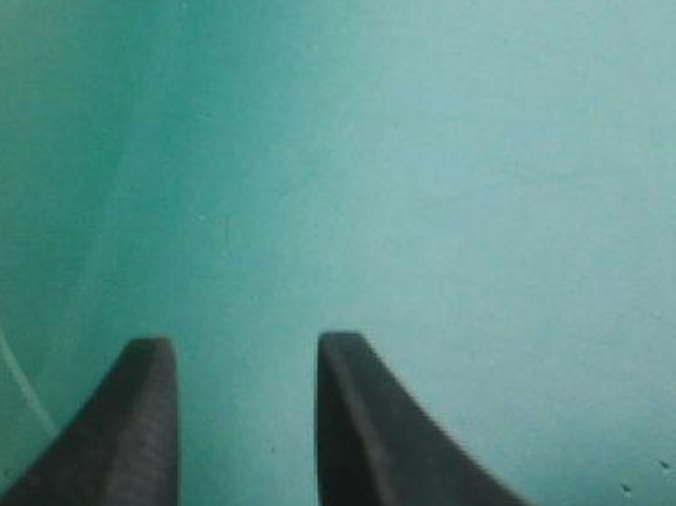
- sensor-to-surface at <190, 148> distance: 10.2 inches
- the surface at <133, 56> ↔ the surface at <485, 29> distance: 4.4 inches
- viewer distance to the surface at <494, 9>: 11.3 inches
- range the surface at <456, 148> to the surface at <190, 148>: 3.2 inches
